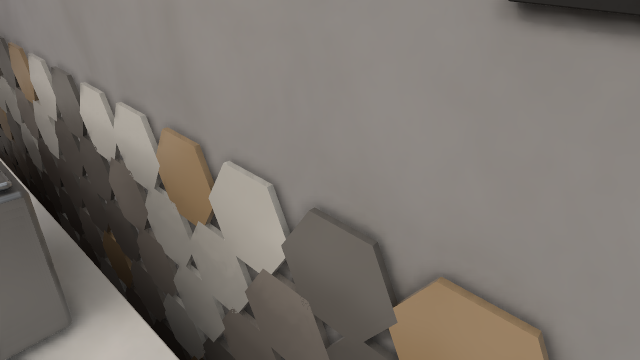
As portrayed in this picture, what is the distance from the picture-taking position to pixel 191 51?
37.93 inches

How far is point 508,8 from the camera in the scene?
48.1 centimetres

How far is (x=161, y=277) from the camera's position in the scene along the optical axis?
1.601m

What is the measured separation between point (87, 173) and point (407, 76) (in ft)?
5.599

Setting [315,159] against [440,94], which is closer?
[440,94]

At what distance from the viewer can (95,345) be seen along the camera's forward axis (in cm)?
97.0

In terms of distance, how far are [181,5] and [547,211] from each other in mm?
875

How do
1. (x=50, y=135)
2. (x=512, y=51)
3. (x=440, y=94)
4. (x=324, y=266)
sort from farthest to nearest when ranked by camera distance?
1. (x=50, y=135)
2. (x=324, y=266)
3. (x=440, y=94)
4. (x=512, y=51)

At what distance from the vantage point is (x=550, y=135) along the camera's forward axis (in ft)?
1.629

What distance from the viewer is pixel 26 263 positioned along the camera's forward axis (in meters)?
0.866

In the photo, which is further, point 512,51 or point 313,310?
point 313,310

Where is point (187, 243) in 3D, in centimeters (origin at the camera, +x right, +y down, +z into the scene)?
(-44.2, 21.2, 131.1)

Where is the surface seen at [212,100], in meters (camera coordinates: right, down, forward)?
(-0.266, -0.197, 0.973)

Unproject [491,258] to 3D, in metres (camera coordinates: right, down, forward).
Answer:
(0.265, 0.121, 0.608)

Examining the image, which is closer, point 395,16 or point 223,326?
point 395,16

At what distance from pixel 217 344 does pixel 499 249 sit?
116.8 centimetres

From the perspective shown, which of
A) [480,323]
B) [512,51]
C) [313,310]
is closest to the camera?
[512,51]

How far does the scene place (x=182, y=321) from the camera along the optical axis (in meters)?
1.608

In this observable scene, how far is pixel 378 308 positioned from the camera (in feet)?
2.578

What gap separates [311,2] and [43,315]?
0.939 m

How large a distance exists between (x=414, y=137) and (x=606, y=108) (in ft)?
0.825

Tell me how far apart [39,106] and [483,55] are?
86.18 inches

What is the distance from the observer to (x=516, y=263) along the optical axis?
1.915ft
